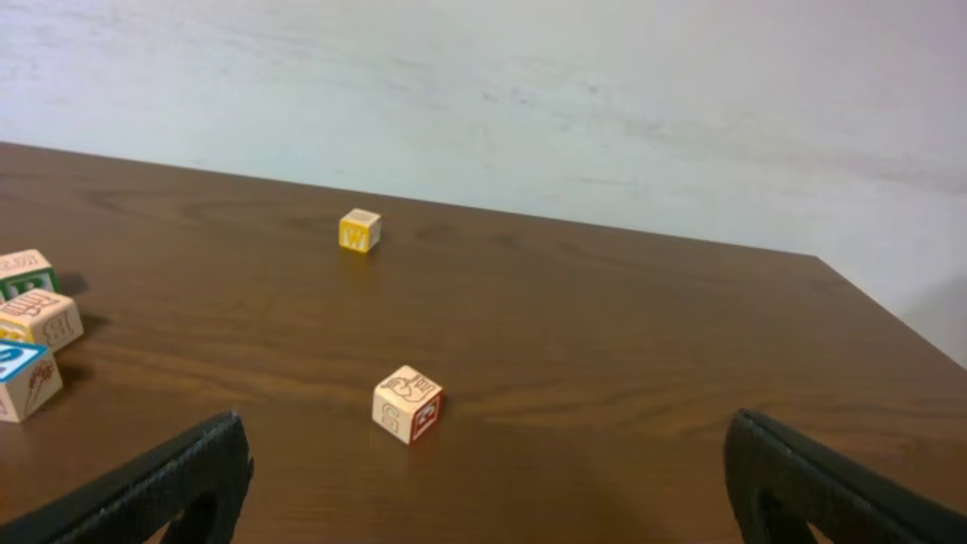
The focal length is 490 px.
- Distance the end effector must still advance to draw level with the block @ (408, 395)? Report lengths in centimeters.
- 16.2 centimeters ahead.
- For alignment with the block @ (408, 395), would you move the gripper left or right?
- For the block @ (408, 395), it's left.
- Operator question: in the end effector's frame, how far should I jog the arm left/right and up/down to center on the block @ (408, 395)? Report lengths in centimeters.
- The gripper should go 4.3 centimeters to the left and 11.8 centimeters down.
